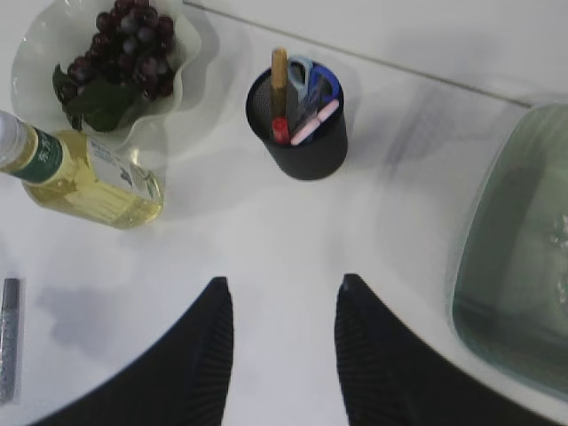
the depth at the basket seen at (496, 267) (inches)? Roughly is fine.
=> Its depth is about 15 inches.
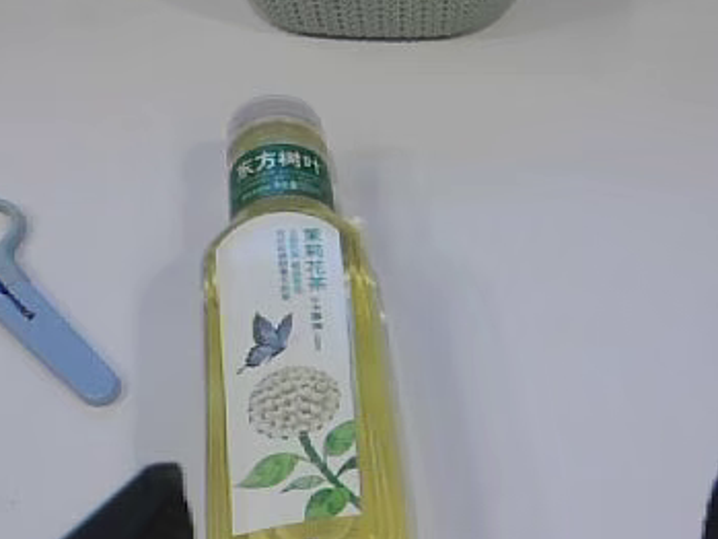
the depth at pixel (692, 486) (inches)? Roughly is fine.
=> Its depth is about 14 inches.
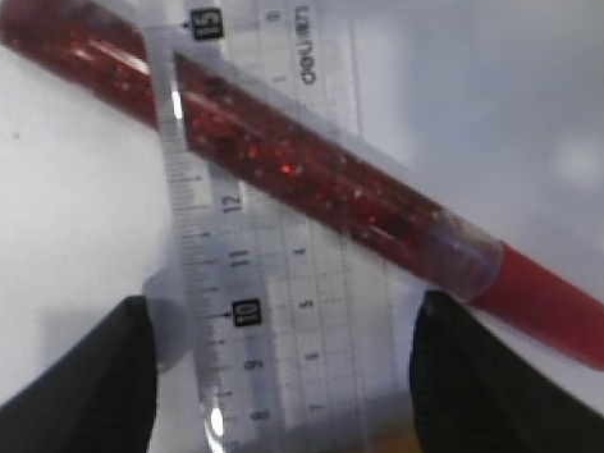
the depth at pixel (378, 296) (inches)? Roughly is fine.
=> Its depth is about 5 inches.
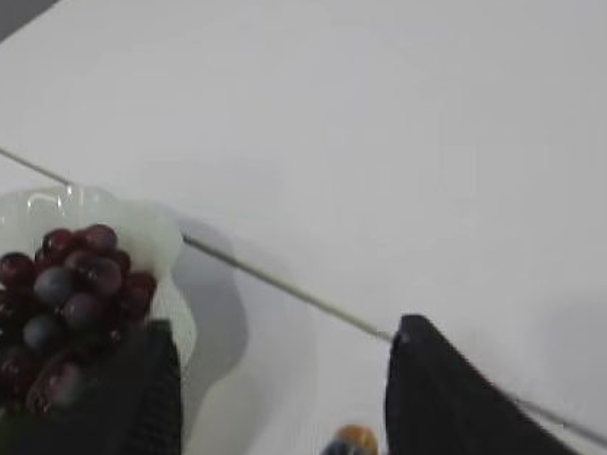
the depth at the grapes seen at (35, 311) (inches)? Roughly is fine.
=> Its depth is about 14 inches.
